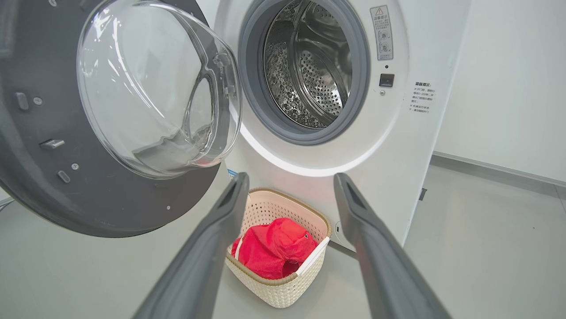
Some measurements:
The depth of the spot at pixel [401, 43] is 0.267 m.
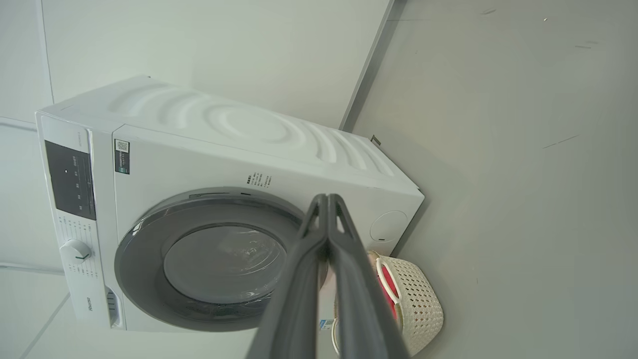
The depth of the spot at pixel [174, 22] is 0.709 m.
